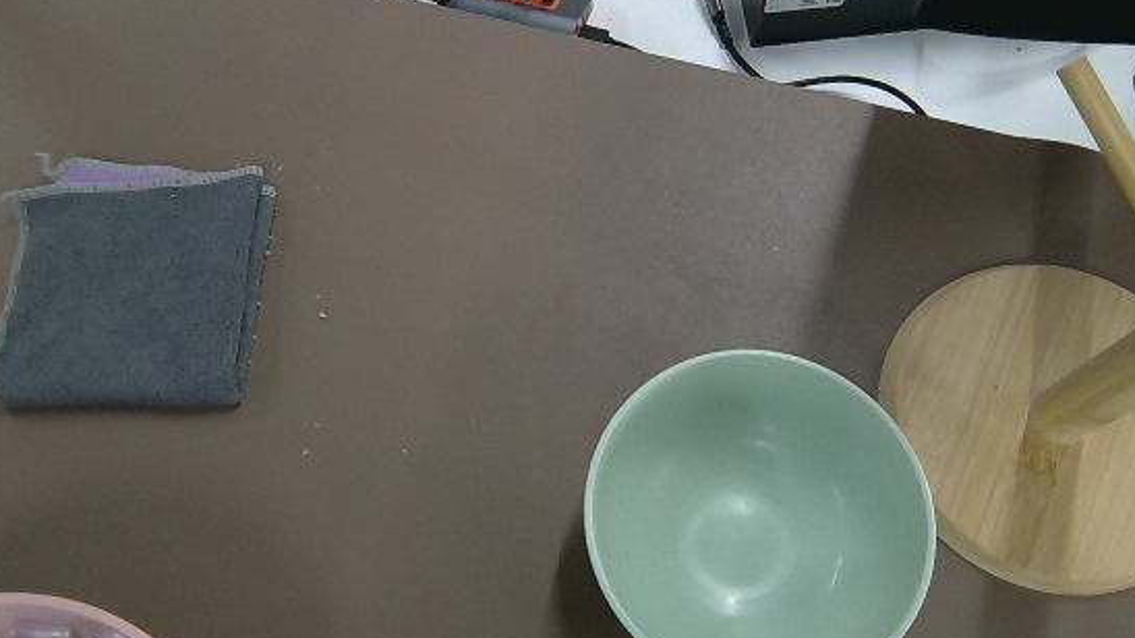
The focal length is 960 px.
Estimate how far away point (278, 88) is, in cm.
51.8
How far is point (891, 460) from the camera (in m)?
0.381
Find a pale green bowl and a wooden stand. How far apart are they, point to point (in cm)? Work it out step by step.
Pale green bowl: pixel (763, 516), depth: about 41.3 cm
Wooden stand: pixel (1049, 396), depth: about 40.6 cm
Gap in the image plane: about 13.1 cm
Depth gap = 41.3 - 40.6 = 0.7 cm
Straight-line distance = sqrt(gap in the image plane^2 + depth gap^2) = sqrt(13.1^2 + 0.7^2) = 13.1 cm
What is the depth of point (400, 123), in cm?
50.7
